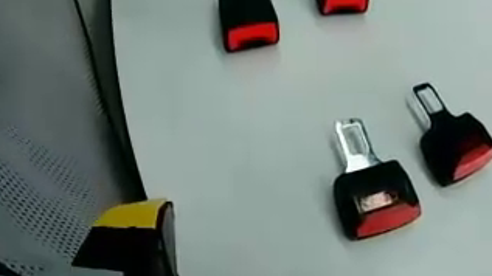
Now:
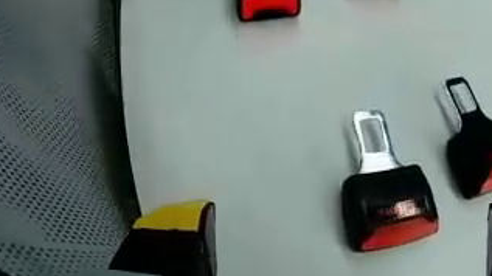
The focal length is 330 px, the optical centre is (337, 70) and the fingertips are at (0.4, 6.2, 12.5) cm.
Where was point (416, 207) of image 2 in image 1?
[399, 196]
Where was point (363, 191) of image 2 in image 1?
[353, 188]
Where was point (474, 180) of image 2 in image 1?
[447, 169]
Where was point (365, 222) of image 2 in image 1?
[358, 213]
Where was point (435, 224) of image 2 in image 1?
[417, 210]
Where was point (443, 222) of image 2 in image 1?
[424, 208]
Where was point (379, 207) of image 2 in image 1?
[368, 200]
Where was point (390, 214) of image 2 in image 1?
[378, 205]
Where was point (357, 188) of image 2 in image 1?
[348, 185]
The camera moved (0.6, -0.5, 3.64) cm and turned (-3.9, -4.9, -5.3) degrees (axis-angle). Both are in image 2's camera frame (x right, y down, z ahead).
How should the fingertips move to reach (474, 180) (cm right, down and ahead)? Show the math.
In image 1: (447, 169)
Lens distortion: too large to triangulate
Depth: about 21.2 cm
Right of the camera: about 9.8 cm
Down from the camera: about 7.9 cm
Offset = (right, down, depth) - fingertips = (9.8, 7.9, 21.2) - (0.4, 6.2, 12.5) = (9.4, 1.7, 8.7) cm
Between the fingers? no
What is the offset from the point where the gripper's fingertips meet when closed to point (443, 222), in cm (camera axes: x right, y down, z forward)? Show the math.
In image 1: (424, 208)
Lens distortion: too large to triangulate
Depth: about 20.9 cm
Right of the camera: about 7.5 cm
Down from the camera: about 10.9 cm
Offset = (right, down, depth) - fingertips = (7.5, 10.9, 20.9) - (0.4, 6.2, 12.5) = (7.1, 4.7, 8.4) cm
Between the fingers? no
